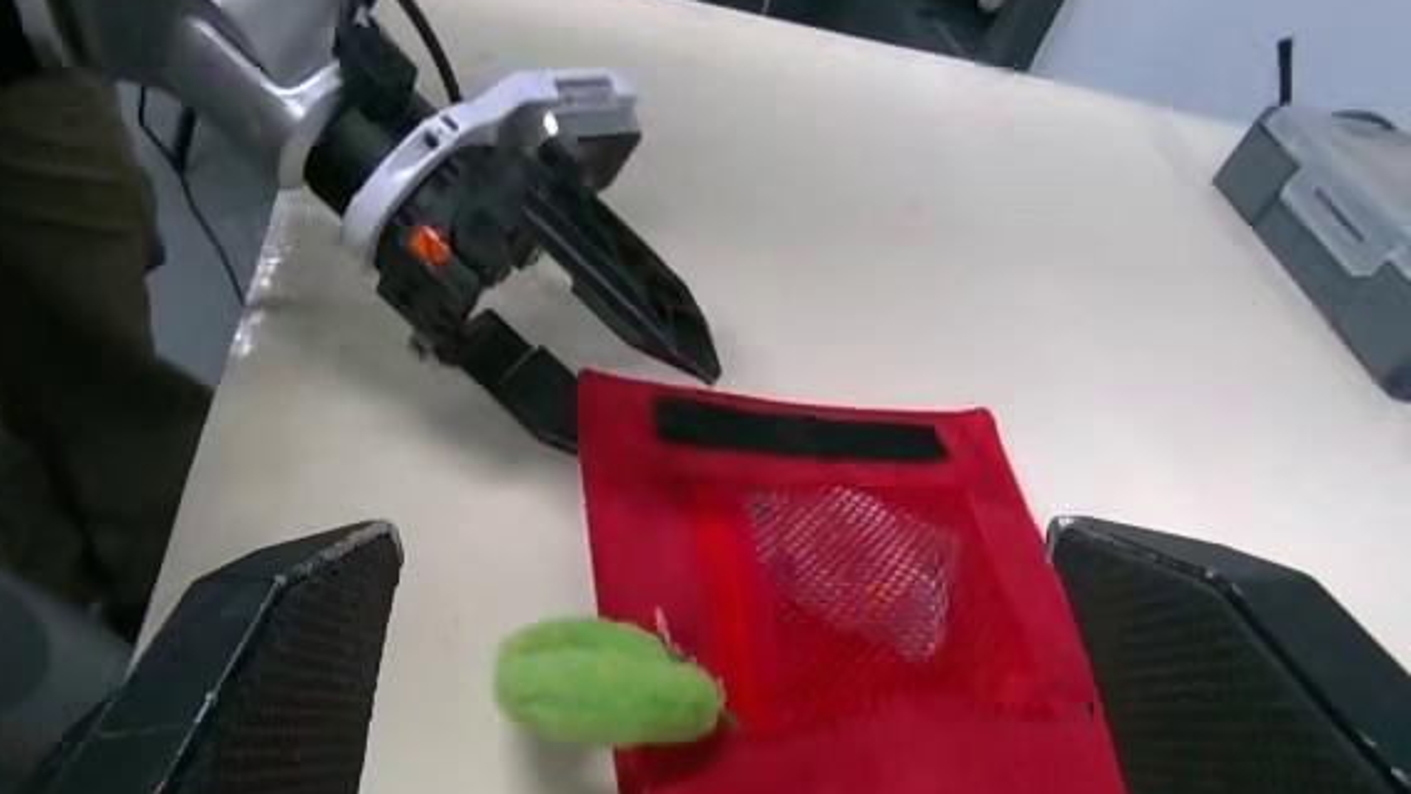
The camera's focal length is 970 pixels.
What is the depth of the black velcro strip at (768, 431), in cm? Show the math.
Actual span ≈ 12.3 cm
Edges: (656, 419), (945, 450)
Span in the image = √((945 - 656)² + (450 - 419)²) = 291 px
Depth = focal length × actual span / span in the image = 970 × 12.3 / 291 = 41.0 cm
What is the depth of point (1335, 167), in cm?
57.7
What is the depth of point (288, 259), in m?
0.404
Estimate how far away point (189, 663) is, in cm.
6.7
